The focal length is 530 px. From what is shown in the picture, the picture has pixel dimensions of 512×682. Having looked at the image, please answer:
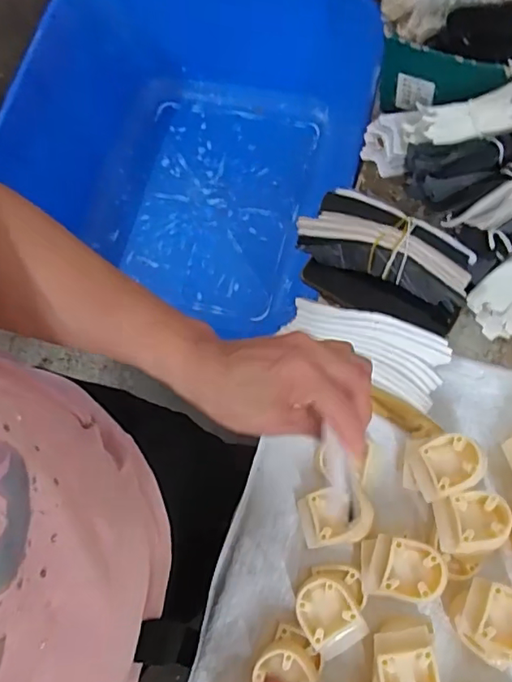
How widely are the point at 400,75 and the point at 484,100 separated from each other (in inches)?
4.21

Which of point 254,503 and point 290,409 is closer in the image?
point 290,409

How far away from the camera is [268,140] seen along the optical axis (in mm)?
968

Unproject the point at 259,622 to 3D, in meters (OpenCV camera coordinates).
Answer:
(0.005, 0.254, 0.453)

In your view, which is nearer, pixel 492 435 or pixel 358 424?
pixel 358 424

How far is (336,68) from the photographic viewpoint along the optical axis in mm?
880

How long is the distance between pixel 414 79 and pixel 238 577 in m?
0.534

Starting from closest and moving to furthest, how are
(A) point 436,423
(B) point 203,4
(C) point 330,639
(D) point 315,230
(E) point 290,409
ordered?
(E) point 290,409 < (C) point 330,639 < (A) point 436,423 < (D) point 315,230 < (B) point 203,4

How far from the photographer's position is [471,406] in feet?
1.618

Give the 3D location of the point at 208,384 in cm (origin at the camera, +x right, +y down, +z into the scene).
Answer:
(-2.6, 2.8, 32.2)

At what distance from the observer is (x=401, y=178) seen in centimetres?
59.9

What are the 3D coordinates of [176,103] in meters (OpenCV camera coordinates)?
(-0.126, -0.408, 1.014)

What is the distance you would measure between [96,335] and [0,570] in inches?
6.14

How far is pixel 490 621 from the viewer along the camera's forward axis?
36.9cm

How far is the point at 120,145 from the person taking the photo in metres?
1.024

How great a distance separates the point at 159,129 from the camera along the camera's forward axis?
1.016 metres

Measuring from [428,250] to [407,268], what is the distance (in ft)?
0.103

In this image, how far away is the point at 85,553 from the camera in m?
0.275

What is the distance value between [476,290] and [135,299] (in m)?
0.343

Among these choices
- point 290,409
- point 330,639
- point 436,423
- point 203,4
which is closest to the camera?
point 290,409

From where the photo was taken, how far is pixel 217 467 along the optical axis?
0.684 m

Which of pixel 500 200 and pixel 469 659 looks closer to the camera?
pixel 469 659

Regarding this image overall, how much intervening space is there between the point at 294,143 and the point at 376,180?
39.2 centimetres
